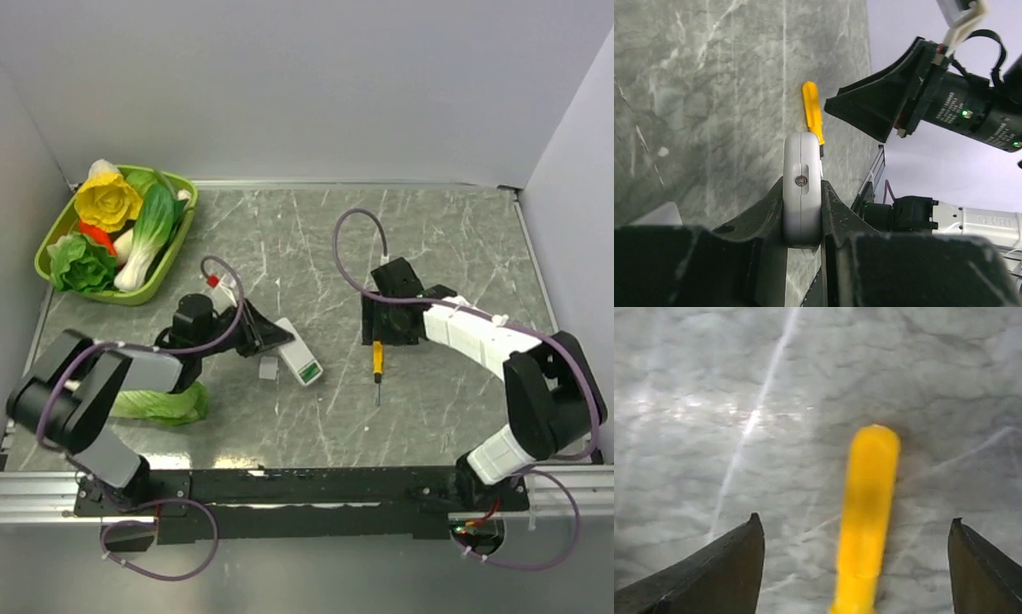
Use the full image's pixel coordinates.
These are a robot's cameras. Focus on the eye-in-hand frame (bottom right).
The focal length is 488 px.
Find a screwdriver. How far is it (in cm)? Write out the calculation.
Pixel: (864, 531)
Edges: (836, 574), (876, 580)
Apparent size = √((876 − 836)² + (580 − 574)²) = 40 px
True size ≈ 1.5 cm
Distance from the camera = focal length × true size ÷ apparent size = 488 × 1.5 ÷ 40 = 18.3 cm
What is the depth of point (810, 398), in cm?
17.4
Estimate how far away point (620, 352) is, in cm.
17.5
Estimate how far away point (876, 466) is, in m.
0.165
